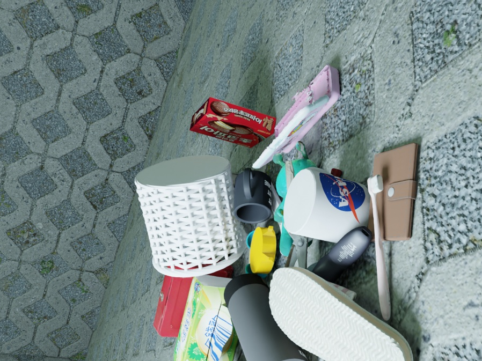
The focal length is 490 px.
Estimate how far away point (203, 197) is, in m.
1.074
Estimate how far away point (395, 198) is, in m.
0.622
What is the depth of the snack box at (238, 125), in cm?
109.6
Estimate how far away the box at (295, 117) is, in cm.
88.5
